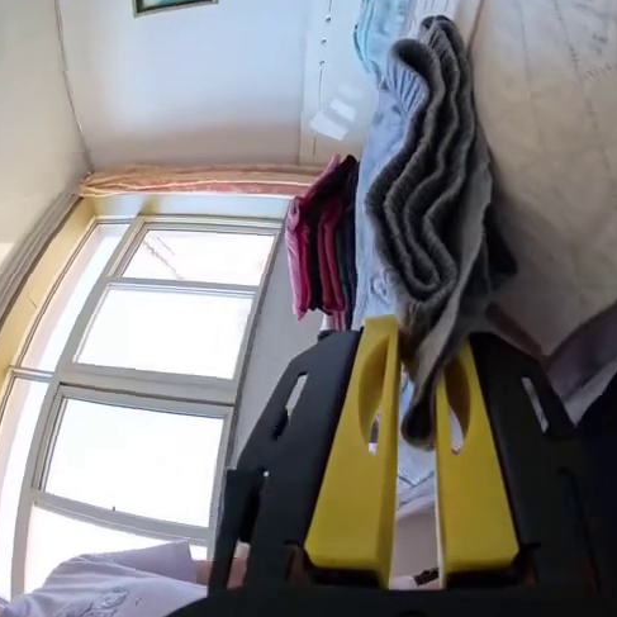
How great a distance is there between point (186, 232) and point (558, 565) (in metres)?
3.160

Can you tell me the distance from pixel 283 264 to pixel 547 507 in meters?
2.323

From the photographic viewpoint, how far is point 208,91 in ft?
7.817

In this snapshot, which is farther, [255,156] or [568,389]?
[255,156]

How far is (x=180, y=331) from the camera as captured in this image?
2295 millimetres

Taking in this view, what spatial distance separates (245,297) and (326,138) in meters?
1.265

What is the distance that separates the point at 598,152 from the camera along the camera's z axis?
10.0 cm

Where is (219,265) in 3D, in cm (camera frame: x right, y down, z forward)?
(-65.9, -32.2, 266.8)

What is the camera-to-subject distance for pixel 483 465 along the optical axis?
0.063 metres

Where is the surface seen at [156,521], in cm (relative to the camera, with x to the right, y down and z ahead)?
(-86.4, 102.8, 160.5)

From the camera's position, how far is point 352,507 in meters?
0.064

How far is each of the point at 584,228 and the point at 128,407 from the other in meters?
2.285

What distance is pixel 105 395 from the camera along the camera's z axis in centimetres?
199.6

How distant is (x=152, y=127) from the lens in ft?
8.670

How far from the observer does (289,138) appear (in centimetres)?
259.8

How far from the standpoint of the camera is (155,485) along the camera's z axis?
172.2 centimetres

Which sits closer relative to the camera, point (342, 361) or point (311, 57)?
point (342, 361)

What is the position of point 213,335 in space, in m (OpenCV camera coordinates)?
(-0.602, 0.151, 2.261)

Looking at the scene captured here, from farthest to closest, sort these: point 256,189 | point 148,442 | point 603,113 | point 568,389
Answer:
point 256,189
point 148,442
point 568,389
point 603,113

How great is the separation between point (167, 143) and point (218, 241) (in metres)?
0.928

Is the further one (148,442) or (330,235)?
(148,442)

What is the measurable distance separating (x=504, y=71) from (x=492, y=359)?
137mm

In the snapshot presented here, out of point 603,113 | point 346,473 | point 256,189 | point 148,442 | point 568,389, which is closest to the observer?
point 346,473
